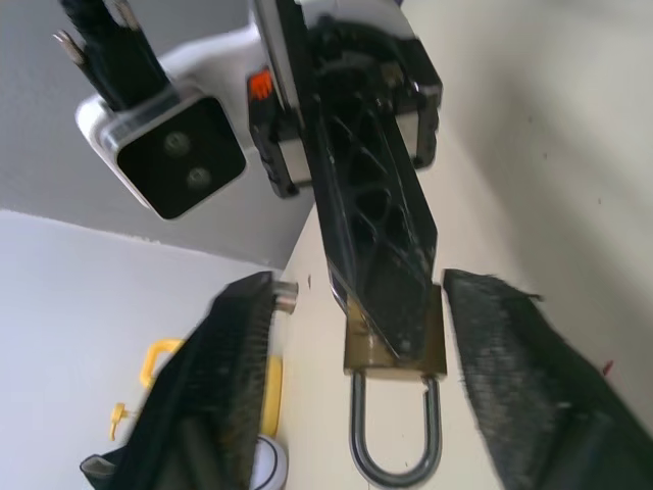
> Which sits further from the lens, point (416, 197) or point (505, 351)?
point (416, 197)
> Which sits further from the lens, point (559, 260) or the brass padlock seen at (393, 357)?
point (559, 260)
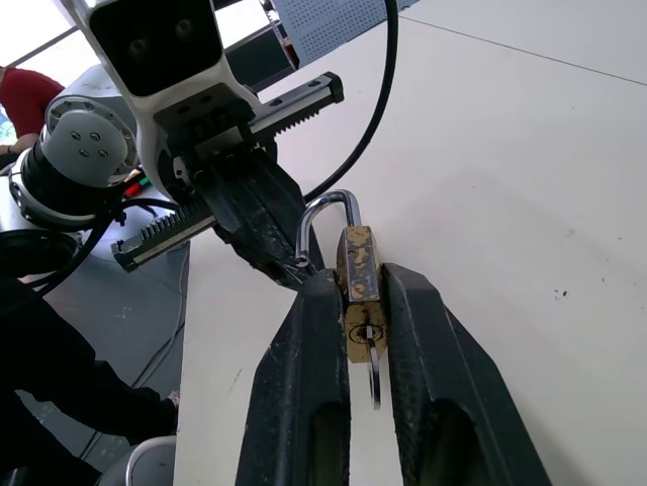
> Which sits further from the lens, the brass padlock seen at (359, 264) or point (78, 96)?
point (78, 96)
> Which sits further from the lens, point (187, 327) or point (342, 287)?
point (187, 327)
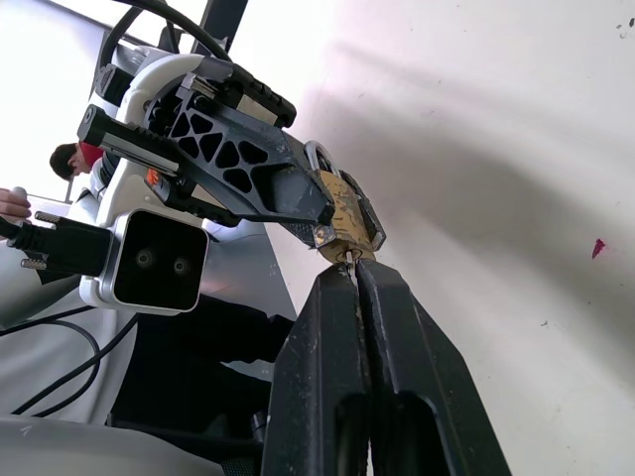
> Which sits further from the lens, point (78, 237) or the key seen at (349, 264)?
point (78, 237)
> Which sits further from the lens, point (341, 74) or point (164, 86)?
point (341, 74)
